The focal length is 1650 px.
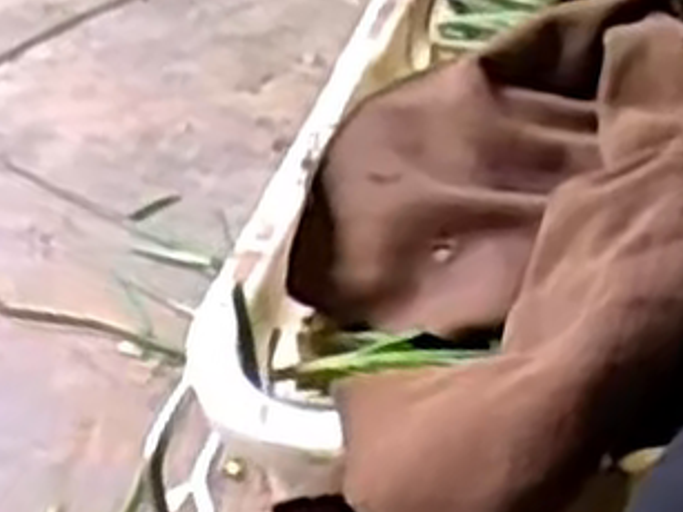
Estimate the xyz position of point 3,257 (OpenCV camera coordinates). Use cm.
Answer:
(-28.5, 0.3, 143.7)

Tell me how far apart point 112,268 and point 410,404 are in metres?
0.735

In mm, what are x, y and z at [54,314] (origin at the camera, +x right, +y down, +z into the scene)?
(-232, 49, 1371)

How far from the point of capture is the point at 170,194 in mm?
1473

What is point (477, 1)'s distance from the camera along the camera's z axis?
1.008 metres

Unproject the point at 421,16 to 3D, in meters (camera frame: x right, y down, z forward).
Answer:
(0.049, -0.141, 0.992)

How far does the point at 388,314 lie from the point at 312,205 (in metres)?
0.070

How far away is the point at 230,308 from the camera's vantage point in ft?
2.558

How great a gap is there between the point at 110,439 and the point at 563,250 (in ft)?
1.851

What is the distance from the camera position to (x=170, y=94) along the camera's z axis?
1602mm

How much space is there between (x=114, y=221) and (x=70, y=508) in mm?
327

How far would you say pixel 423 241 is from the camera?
842 mm

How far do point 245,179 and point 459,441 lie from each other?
827mm

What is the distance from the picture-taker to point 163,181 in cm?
149.3

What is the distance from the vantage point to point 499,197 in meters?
0.837

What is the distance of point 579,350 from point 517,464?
61mm

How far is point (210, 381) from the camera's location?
0.768 meters

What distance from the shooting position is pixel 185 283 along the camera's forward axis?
1.379m
